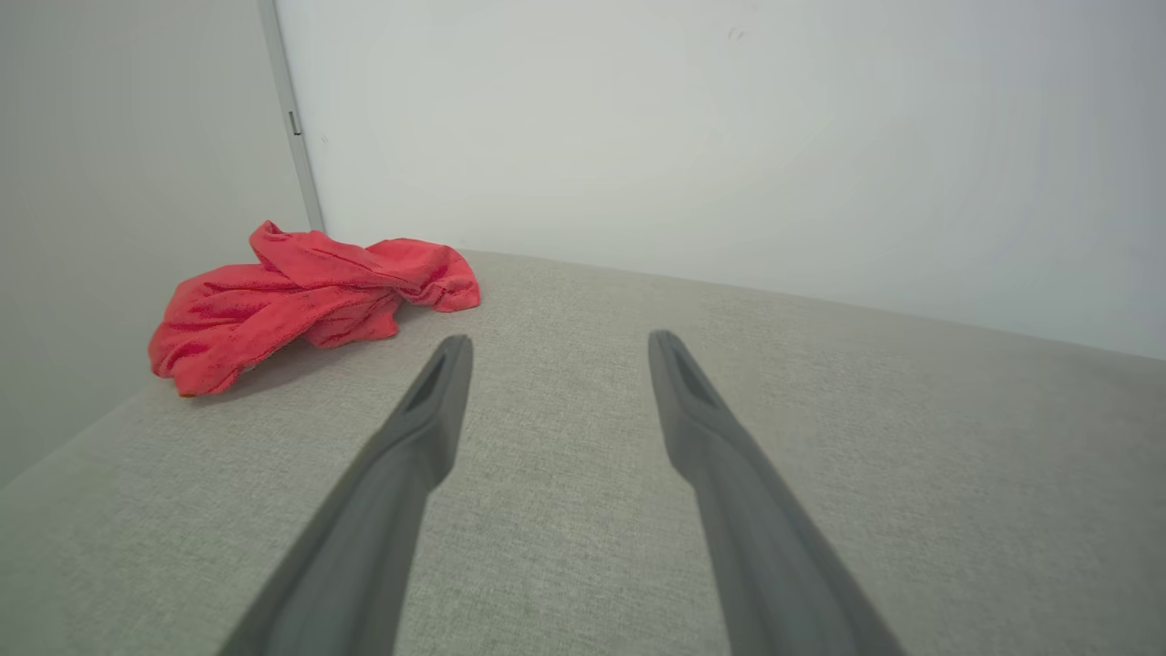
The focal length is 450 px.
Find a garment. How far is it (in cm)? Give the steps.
Location: (301, 296)
Opposite edges: (283, 232), (321, 348)
Apparent size = √((321 − 283)² + (348 − 232)²) = 122 px
Actual size ≈ 8.9 cm
Depth = focal length × actual size ÷ apparent size = 450 × 8.9 ÷ 122 = 32.8 cm
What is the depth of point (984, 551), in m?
0.211
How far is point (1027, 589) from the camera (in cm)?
19.5
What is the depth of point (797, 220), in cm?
61.2
